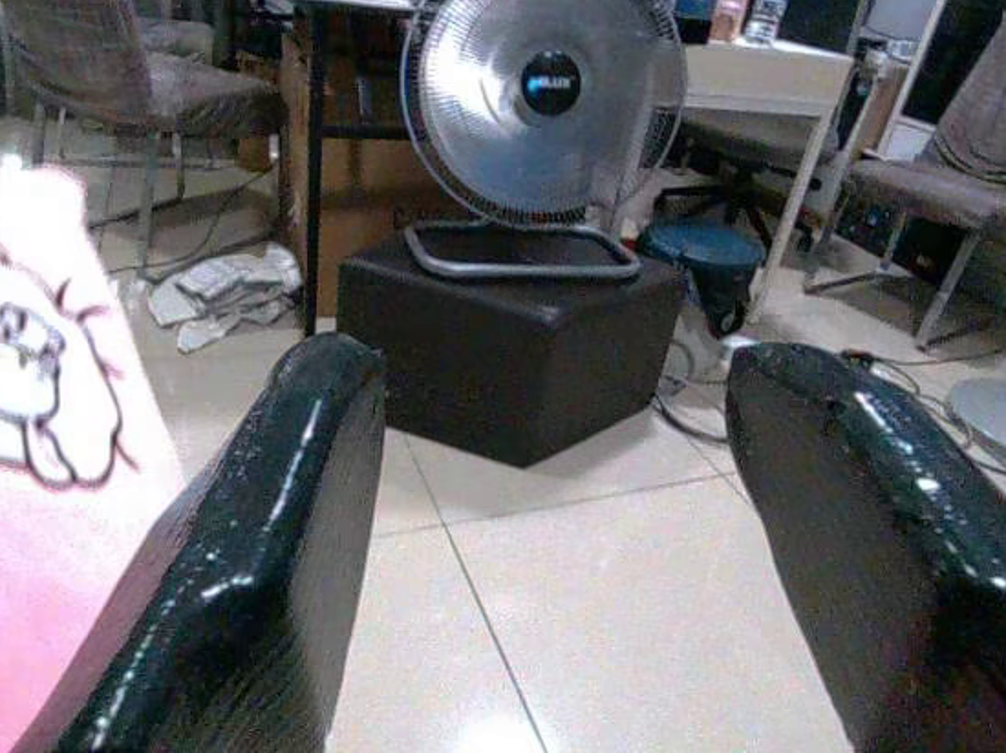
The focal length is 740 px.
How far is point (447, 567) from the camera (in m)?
1.018
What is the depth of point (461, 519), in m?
1.096
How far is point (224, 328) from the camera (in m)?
1.441
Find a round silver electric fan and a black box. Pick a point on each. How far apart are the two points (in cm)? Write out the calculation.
Round silver electric fan: pixel (544, 57), depth ≈ 110.6 cm
Black box: pixel (553, 346), depth ≈ 110.3 cm
Difference across the image ≈ 43.2 cm
Depth difference = 110.6 − 110.3 = 0.3 cm
Straight-line distance = √(difference across the image² + depth difference²) = √(43.2² + 0.3²) = 43.2 cm
